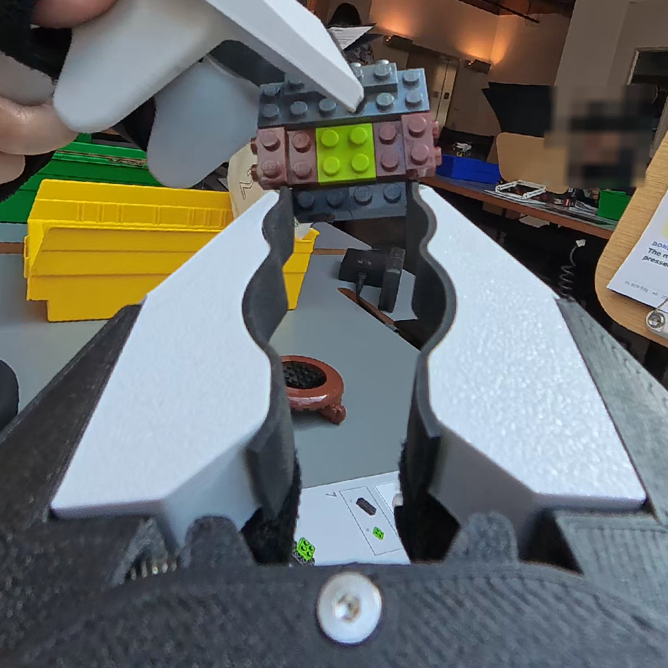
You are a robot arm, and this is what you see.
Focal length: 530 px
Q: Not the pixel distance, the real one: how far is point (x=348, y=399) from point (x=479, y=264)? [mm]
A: ~404 mm
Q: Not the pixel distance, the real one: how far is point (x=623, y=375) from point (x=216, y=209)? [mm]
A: ~734 mm
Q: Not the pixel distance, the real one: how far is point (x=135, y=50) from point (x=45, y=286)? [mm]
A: ~450 mm
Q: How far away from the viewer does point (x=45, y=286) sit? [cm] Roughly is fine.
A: ~52 cm
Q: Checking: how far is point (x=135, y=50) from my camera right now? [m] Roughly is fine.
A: ~0.12 m
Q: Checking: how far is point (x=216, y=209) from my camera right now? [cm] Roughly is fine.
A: ~76 cm
